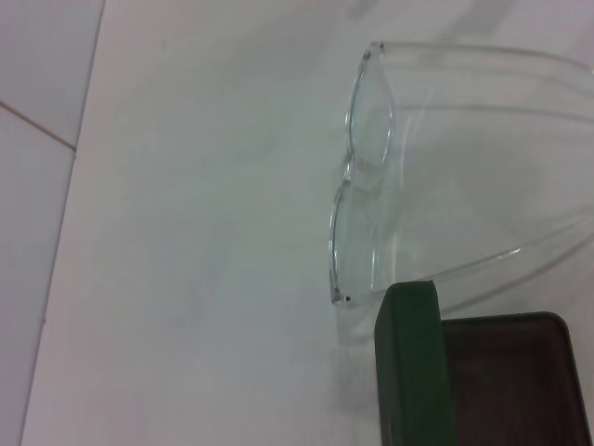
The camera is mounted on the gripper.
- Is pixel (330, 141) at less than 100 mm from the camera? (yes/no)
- no
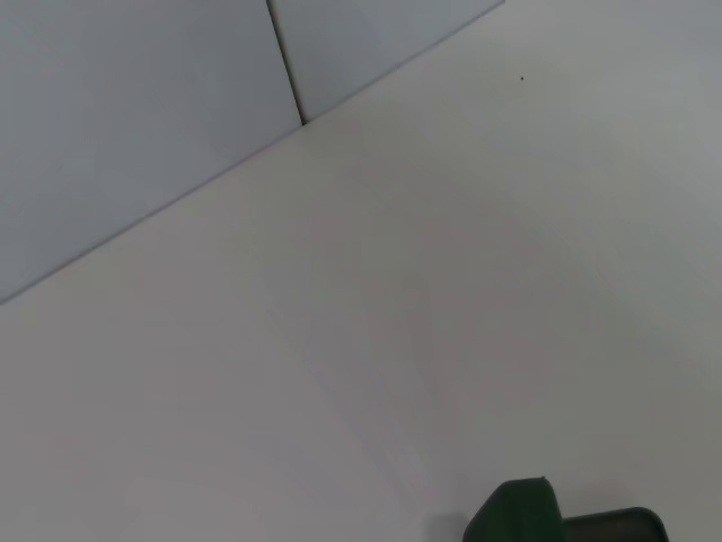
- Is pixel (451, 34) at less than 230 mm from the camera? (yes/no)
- no
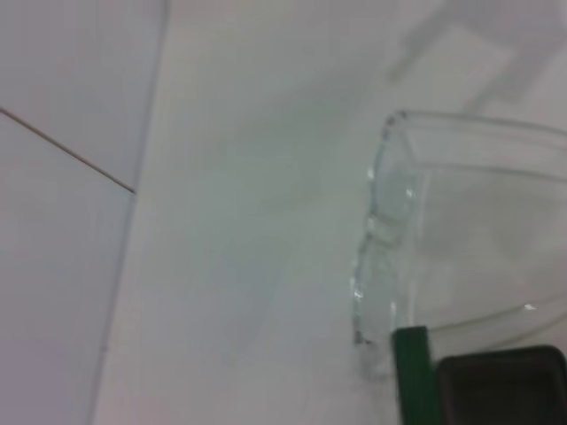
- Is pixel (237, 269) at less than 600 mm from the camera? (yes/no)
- yes
